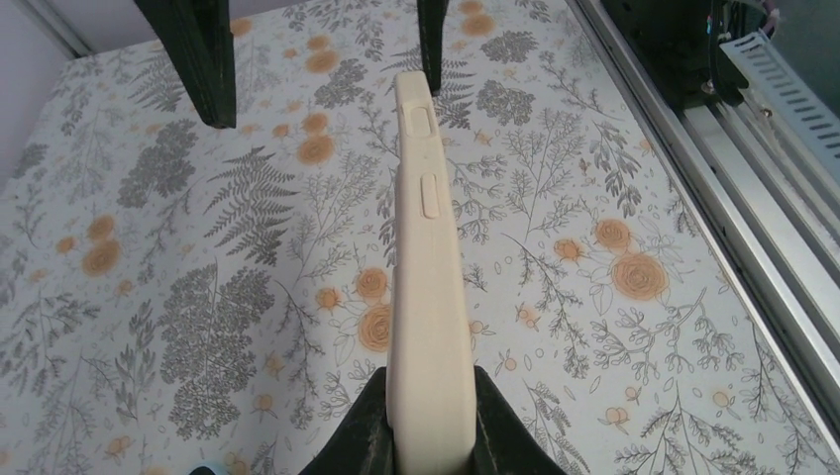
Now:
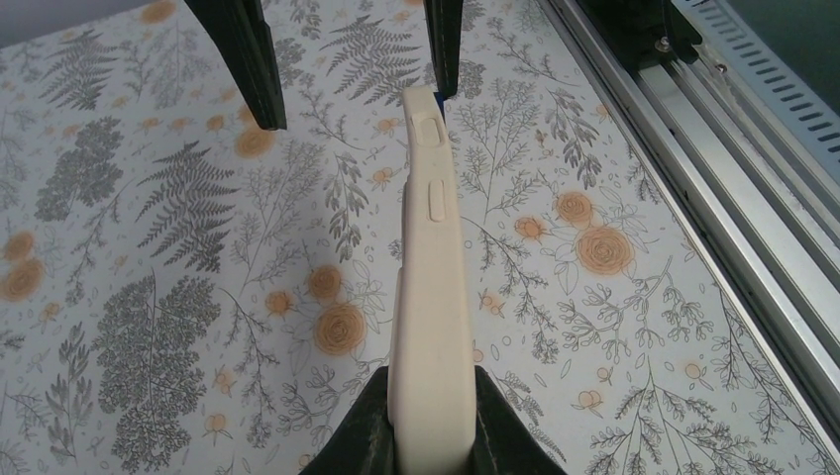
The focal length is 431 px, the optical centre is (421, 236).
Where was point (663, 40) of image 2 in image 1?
[709, 82]
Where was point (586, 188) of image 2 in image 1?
[626, 217]
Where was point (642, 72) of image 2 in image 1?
[687, 111]
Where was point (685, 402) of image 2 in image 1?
[712, 428]
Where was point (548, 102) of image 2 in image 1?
[593, 133]
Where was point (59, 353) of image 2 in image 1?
[129, 326]
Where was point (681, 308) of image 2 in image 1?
[712, 338]
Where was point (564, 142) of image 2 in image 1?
[606, 171]
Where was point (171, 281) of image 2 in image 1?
[232, 270]
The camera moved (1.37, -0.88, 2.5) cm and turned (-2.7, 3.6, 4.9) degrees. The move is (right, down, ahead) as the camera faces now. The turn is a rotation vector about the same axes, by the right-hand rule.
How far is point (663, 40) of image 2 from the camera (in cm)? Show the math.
In image 1: (709, 82)
Lens distortion: small
With the camera's turn undone = (709, 82) rotated by (2.7, -3.6, -4.9) degrees = (662, 42)
Shift in y = 42 − 40 = 2 px, too small to triangulate
Depth ≈ 38.1 cm
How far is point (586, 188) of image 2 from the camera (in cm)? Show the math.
In image 1: (626, 217)
Lens distortion: small
With the camera's turn undone = (626, 217) rotated by (2.7, -3.6, -4.9) degrees = (591, 181)
Shift in y = 181 − 188 = -7 px, too small to triangulate
Depth ≈ 34.1 cm
